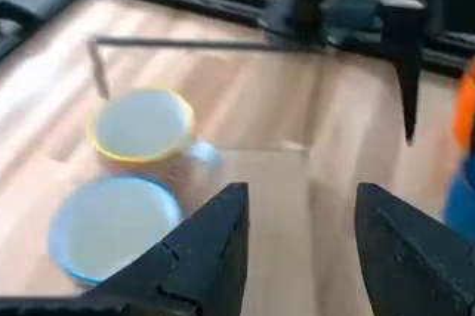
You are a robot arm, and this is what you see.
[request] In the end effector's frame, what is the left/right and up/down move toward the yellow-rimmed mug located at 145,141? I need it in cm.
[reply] Move 10.5 cm to the left and 8.8 cm down.
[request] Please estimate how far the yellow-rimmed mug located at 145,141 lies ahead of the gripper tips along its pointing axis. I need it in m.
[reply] It's 0.255 m.
